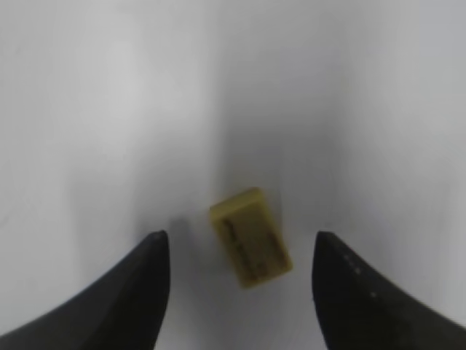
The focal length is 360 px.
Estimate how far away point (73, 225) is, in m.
0.137
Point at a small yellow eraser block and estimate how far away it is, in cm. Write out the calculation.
Location: (243, 222)
Edge pixels: (233, 198), (269, 279)
Apparent size = √((269 − 233)² + (279 − 198)²) = 89 px
Physical size ≈ 3.4 cm
Depth = focal length × physical size ÷ apparent size = 360 × 3.4 ÷ 89 = 13.8 cm
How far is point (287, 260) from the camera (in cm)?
13.2
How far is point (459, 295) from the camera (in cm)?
15.4
